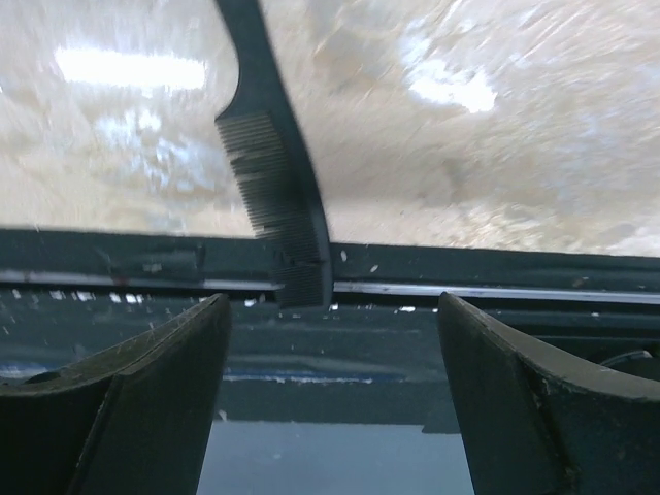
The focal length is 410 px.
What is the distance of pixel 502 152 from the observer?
0.183m

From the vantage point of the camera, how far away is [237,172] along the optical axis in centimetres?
18.5

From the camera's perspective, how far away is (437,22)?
15.1 cm

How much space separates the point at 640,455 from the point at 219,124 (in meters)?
0.170

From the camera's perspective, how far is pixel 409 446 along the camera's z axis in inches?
12.40

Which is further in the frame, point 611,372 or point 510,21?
point 510,21

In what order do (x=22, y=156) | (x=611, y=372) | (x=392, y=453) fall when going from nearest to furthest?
(x=611, y=372), (x=22, y=156), (x=392, y=453)

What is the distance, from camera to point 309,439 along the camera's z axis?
304 millimetres

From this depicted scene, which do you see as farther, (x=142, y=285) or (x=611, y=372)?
(x=142, y=285)

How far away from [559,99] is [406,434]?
0.246 metres

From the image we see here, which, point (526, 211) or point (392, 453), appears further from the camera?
point (392, 453)

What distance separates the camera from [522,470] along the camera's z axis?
8.1 cm

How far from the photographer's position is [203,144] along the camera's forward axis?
177 mm

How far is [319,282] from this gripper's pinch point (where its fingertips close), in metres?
0.073

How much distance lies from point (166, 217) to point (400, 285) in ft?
0.420

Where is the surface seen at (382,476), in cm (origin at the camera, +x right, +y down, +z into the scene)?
(3.7, 19.1, 34.4)

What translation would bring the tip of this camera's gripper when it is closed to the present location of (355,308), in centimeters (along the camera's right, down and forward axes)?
(1.1, 1.4, 8.4)

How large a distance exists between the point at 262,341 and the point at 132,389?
17.1 centimetres

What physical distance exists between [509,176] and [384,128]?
0.065 m

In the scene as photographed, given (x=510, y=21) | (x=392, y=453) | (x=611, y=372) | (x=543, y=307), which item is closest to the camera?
(x=611, y=372)

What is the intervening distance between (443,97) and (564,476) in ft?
0.470

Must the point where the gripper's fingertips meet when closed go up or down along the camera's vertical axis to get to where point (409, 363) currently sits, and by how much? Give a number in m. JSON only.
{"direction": "down", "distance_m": 0.052}

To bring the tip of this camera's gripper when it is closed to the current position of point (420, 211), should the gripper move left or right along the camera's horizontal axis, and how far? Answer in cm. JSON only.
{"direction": "right", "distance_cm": 4.2}

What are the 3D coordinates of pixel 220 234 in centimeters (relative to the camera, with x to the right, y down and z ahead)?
(-6.0, -1.0, 20.5)

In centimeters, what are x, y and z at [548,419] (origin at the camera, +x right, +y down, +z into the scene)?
(3.7, 2.9, 7.2)

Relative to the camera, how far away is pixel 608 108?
172 millimetres

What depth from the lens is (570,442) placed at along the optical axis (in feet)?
0.212
